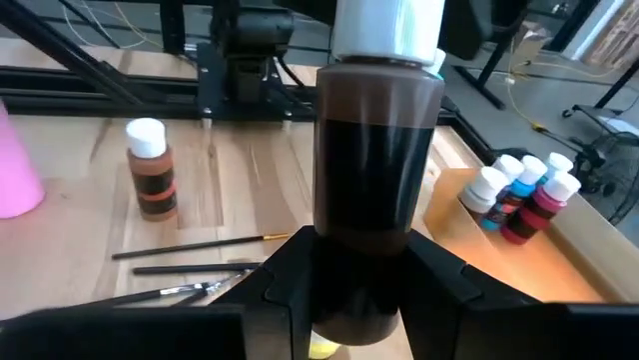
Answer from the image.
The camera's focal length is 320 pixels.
Would nudging the magenta bottle @ column 544, row 204 leftward in the camera's view give it more room from the dark brown paint bottle @ column 150, row 156? Format: JSON Answer: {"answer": "no"}
Which direction, as seen by the camera, would carry the magenta bottle @ column 544, row 204 away from the dark brown paint bottle @ column 150, row 156 rather than toward it: right or left? Format: JSON Answer: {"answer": "right"}
